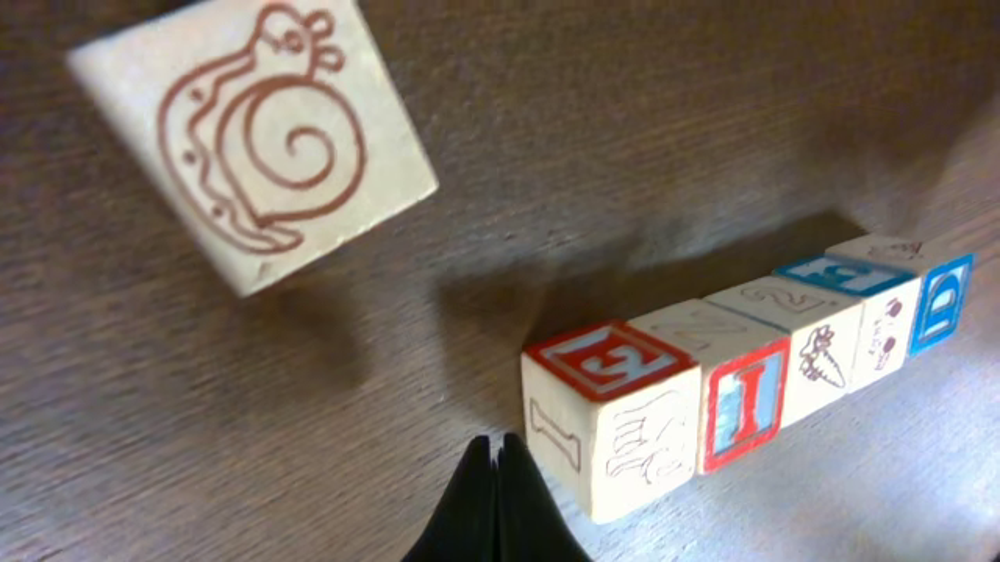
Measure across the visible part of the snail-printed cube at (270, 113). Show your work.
Physical size ≈ 3.0 cm
Edges: (152, 179), (379, 53)
Size in the image = √((379 - 152)² + (179 - 53)²) = 260 px
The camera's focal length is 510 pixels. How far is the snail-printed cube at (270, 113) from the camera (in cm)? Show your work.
Depth = focal length · physical size / size in the image = 510 · 3.0 / 260 = 5.9 cm
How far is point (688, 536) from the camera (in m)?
0.18
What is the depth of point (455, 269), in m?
0.11
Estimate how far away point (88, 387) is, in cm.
8.4
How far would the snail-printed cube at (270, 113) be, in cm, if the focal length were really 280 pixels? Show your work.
Depth = focal length · physical size / size in the image = 280 · 3.0 / 260 = 3.2 cm
